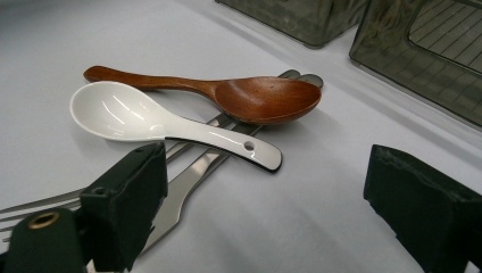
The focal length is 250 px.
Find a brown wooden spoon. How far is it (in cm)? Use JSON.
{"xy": [265, 100], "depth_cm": 15.0}
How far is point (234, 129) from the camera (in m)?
0.155
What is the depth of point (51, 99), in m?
0.190
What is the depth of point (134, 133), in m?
0.150
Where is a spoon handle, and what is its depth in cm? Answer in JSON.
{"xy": [98, 73], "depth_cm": 19.6}
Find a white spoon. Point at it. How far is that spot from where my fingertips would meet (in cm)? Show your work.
Where the fingertips would meet: at (260, 151), depth ≈ 11.2 cm
White spoon: at (114, 110), depth ≈ 15.9 cm
Ahead = object depth - fingertip depth = 15.9 - 11.2 = 4.7 cm
Right of the fingertips ≈ -9.0 cm
Down from the fingertips ≈ -2.3 cm
Distance = √(ahead² + right² + down²) = √(4.7² + (-9.0)² + (-2.3)²) = 10.4 cm
